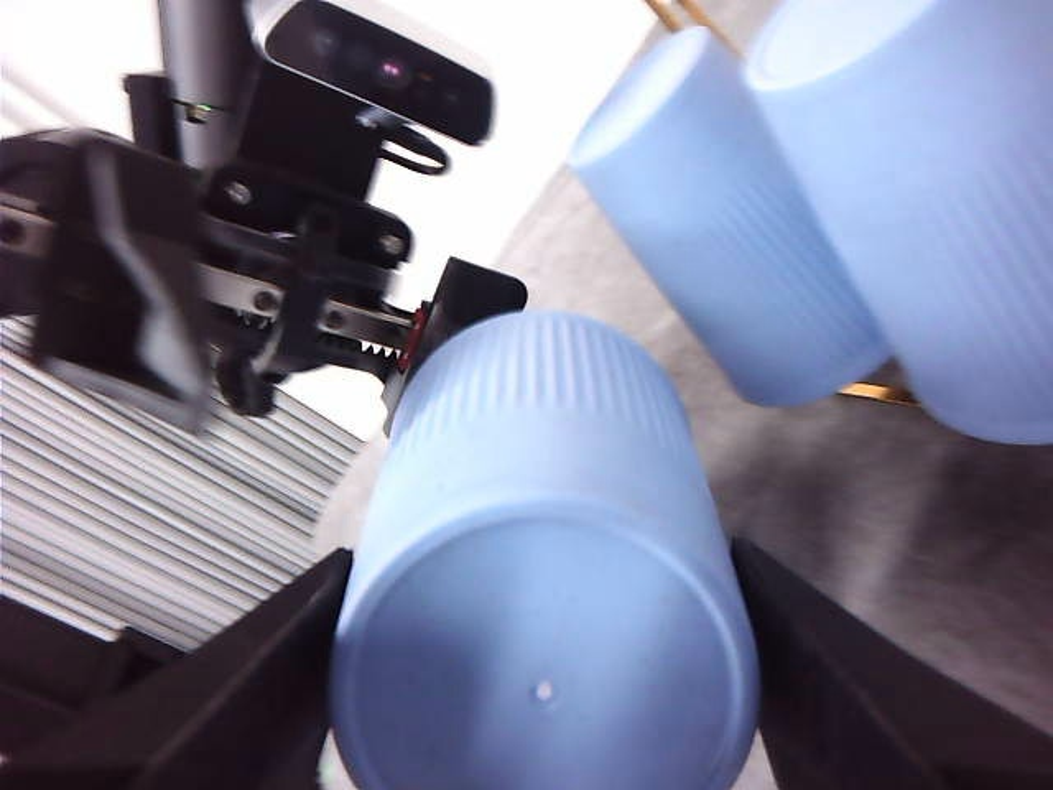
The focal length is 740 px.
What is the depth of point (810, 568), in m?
0.26
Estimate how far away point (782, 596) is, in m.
0.10
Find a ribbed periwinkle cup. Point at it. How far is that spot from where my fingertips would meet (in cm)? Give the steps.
Where the fingertips would meet: pixel (545, 570), depth ≈ 12.3 cm
Ribbed periwinkle cup: pixel (543, 632), depth ≈ 9.2 cm
Ahead = object depth - fingertip depth = 9.2 - 12.3 = -3.1 cm
Right of the fingertips ≈ 0.0 cm
Down from the fingertips ≈ 0.0 cm
Distance = √(ahead² + right² + down²) = √((-3.1)² + 0.0² + 0.0²) = 3.1 cm
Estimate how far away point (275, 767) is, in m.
0.09
